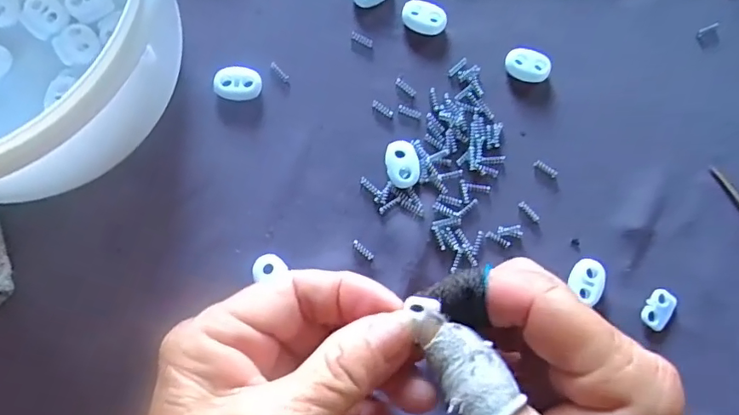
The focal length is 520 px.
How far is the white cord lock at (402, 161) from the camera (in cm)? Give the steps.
Edges: (402, 140), (402, 189)
Real span ~ 2.3 cm
Apparent span = 189 - 140 = 49 px
Depth = focal length * real span / apparent span = 520 * 2.3 / 49 = 24.4 cm
